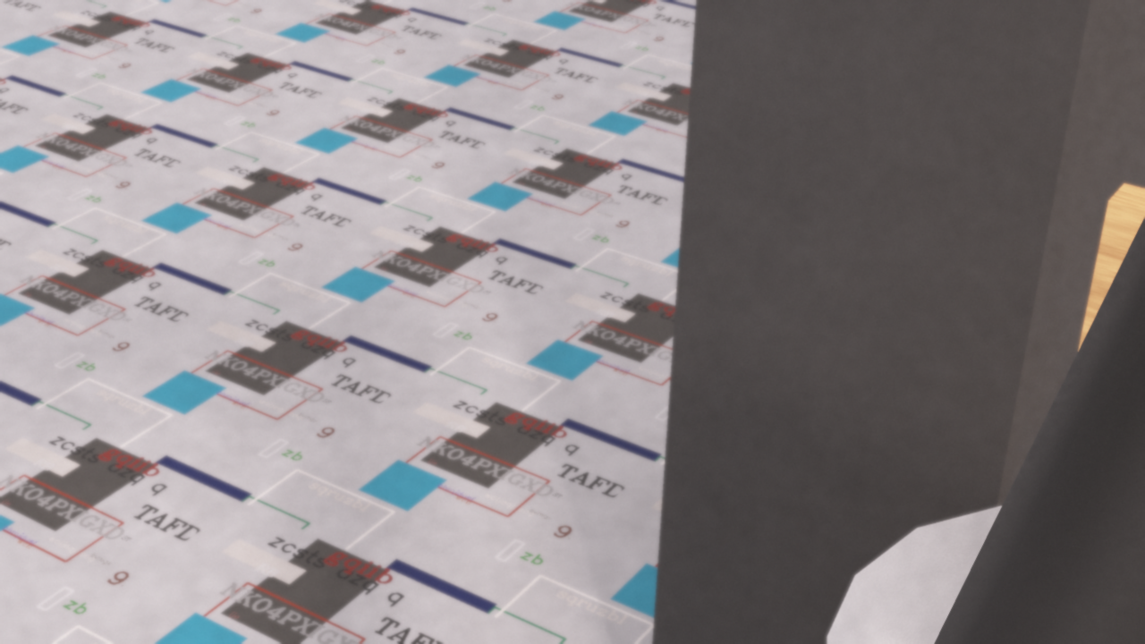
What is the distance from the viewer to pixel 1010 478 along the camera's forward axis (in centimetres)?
138.6

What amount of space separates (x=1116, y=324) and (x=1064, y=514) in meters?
0.041

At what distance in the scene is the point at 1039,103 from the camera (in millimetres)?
1219

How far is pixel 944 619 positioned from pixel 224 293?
2151mm

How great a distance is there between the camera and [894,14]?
125.1 centimetres

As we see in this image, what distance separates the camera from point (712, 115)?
137.1 cm

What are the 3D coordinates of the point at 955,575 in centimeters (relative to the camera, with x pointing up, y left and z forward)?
(-6.1, -9.2, 42.8)

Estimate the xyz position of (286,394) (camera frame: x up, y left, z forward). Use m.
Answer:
(-0.093, 0.365, 2.266)

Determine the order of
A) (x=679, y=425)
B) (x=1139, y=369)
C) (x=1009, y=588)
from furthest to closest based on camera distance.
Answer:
(x=679, y=425)
(x=1009, y=588)
(x=1139, y=369)

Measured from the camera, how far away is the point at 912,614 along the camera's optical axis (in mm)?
424

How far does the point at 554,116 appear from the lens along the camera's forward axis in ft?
10.010

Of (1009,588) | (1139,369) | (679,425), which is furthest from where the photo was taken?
(679,425)

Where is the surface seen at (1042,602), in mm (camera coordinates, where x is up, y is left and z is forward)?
(-58, -97, 365)

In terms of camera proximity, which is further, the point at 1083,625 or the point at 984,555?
the point at 984,555

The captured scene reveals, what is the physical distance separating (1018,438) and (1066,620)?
1.038 m

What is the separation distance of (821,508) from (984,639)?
110.1cm

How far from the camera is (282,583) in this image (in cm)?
193.8

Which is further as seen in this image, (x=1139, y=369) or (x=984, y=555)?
(x=984, y=555)

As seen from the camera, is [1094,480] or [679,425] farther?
[679,425]

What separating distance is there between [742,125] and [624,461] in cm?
86.5

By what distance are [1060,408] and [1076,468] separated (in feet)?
0.053

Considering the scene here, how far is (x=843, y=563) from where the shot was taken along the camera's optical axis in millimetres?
1484

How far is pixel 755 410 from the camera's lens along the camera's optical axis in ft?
4.819
